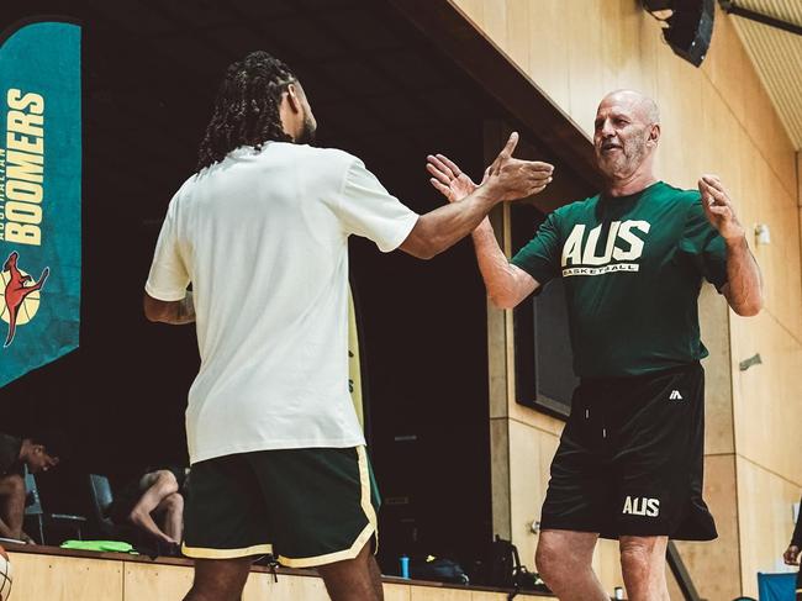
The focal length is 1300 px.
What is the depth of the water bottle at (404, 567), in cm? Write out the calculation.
Edge pixels: (404, 555), (405, 580)
Real size ≈ 18.3 cm
Size in the image = sqrt((405 - 404)^2 + (580 - 555)^2) = 25 px
Depth = focal length * real size / size in the image = 1300 * 18.3 / 25 = 951.6 cm
